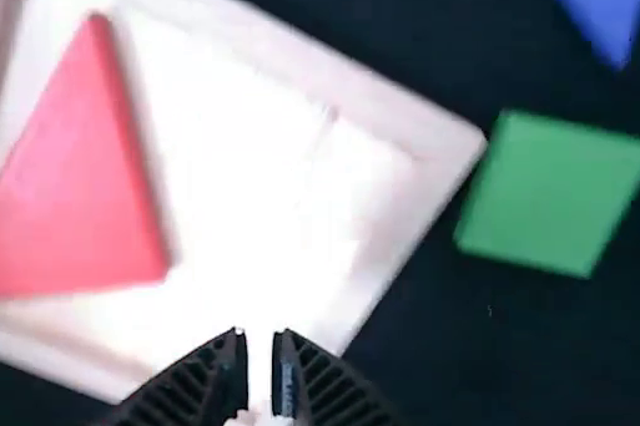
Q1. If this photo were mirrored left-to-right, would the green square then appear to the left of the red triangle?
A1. Yes

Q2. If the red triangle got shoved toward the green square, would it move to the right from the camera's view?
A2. Yes

